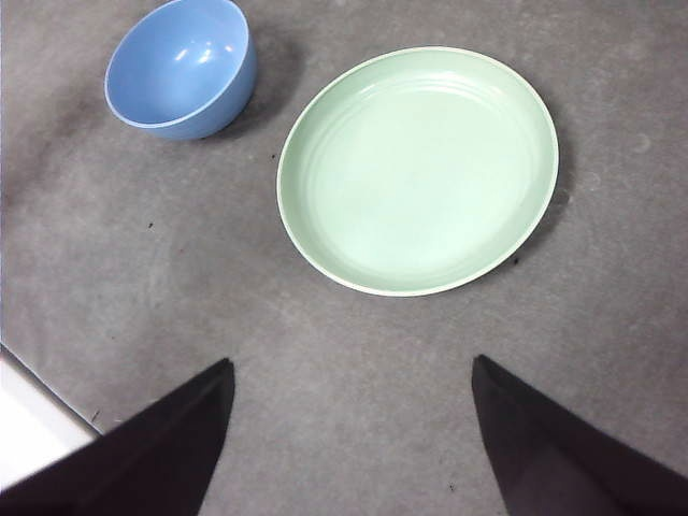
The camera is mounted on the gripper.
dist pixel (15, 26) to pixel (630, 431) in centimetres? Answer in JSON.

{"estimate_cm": 74.9}

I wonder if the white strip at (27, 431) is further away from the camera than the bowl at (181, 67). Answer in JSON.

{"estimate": false}

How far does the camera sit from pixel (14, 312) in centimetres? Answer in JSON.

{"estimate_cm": 42.7}

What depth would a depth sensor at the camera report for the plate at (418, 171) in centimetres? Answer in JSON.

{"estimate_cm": 36.5}

